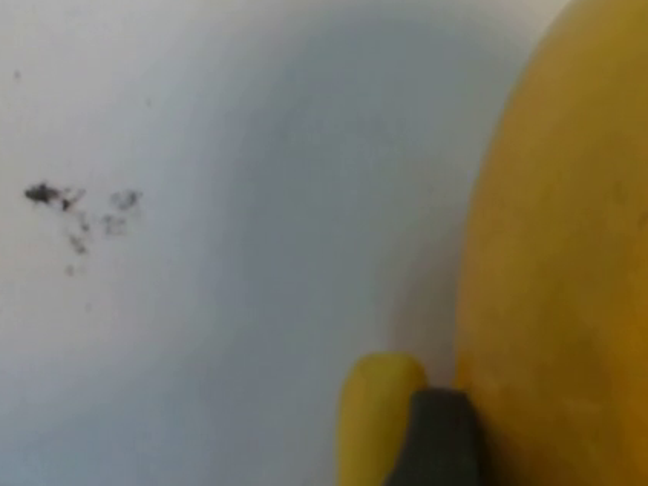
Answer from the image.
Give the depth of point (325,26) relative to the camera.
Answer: Maybe 142 millimetres.
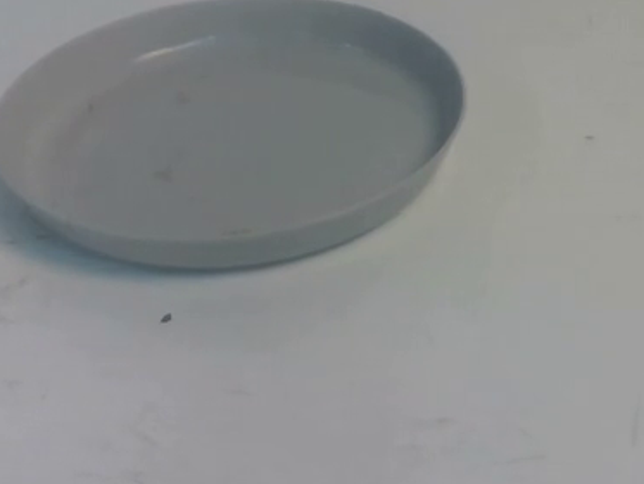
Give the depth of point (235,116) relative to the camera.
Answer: Maybe 438 millimetres.
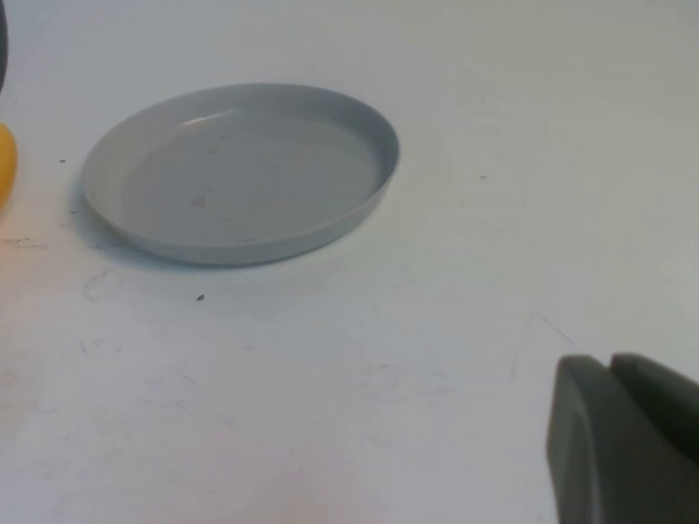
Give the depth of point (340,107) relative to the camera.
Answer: Maybe 469 millimetres.
